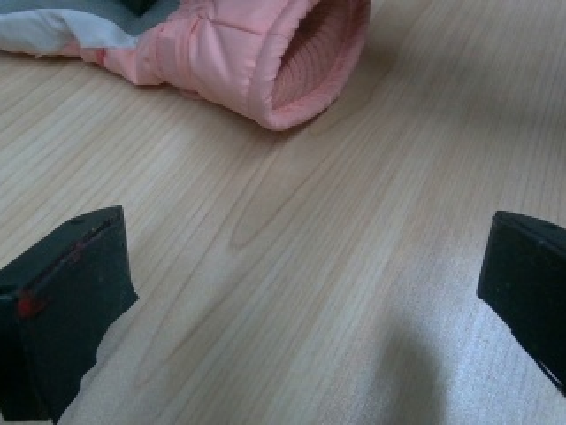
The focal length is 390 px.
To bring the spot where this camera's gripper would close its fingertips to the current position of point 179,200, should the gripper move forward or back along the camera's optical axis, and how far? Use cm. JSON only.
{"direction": "forward", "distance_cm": 2.7}

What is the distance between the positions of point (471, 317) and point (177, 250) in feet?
0.312

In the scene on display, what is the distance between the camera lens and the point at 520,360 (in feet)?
0.362

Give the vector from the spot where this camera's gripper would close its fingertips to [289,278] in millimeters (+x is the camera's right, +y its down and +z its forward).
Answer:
(-3, 14, 10)

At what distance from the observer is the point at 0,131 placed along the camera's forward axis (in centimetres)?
16.0

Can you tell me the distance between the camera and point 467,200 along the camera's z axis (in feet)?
0.459

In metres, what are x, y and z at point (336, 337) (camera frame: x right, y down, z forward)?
(0.016, 0.037, 0.114)

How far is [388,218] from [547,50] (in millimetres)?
130

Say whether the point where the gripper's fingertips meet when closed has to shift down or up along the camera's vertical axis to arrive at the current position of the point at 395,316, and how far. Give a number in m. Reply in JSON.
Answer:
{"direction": "down", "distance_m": 0.024}

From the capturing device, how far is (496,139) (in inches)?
6.15

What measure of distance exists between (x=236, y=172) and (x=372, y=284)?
0.065 m

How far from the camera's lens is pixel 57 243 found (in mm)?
72

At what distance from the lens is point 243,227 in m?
0.134

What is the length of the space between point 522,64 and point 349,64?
3.31 inches

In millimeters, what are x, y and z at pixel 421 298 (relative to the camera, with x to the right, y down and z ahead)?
(43, 27, 120)

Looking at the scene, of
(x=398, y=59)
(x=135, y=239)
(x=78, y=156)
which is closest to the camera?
(x=135, y=239)

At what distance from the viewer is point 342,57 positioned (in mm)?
167

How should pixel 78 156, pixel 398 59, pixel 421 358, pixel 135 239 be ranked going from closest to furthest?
pixel 421 358
pixel 135 239
pixel 78 156
pixel 398 59

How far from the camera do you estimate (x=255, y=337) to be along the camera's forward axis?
0.373ft

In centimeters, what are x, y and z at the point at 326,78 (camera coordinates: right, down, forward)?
(1.9, -5.8, 16.6)

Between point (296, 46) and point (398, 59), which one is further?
point (398, 59)

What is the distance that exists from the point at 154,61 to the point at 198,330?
0.368ft

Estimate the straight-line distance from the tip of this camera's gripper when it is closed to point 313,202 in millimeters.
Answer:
29

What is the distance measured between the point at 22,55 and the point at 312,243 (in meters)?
0.178

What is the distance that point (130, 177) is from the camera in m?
0.146

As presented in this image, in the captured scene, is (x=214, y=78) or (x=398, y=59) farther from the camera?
(x=398, y=59)
